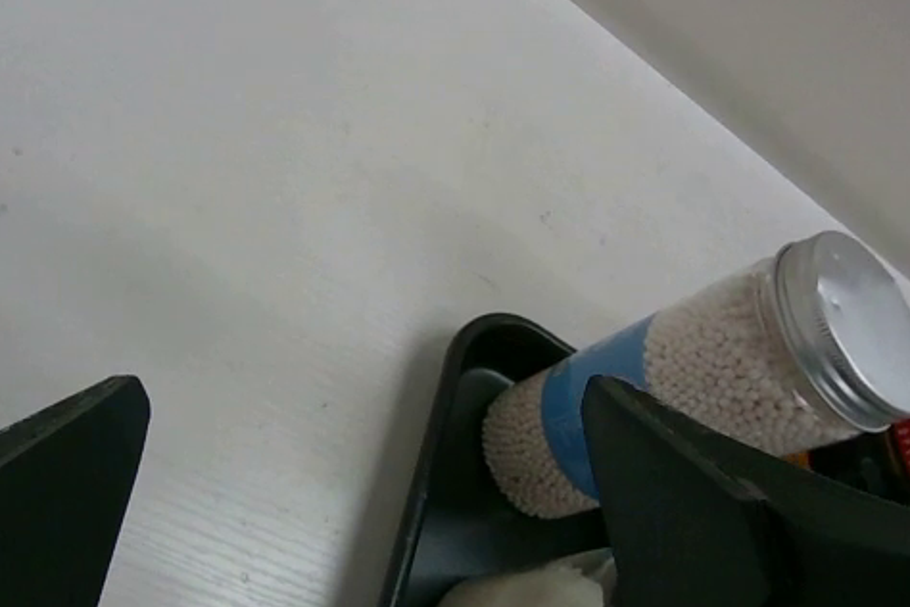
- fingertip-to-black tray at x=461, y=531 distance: 16 centimetres
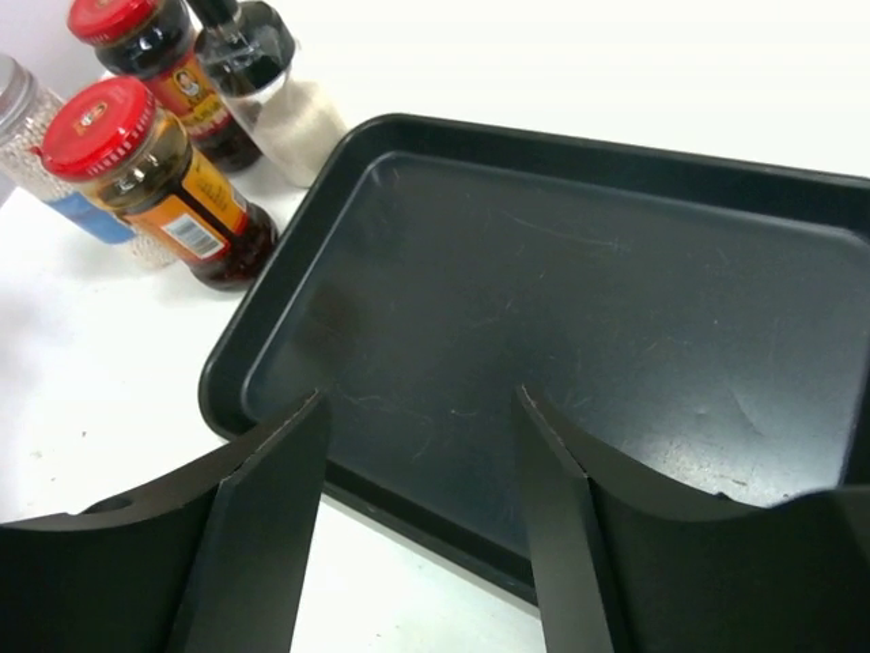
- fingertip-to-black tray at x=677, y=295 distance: 19 centimetres
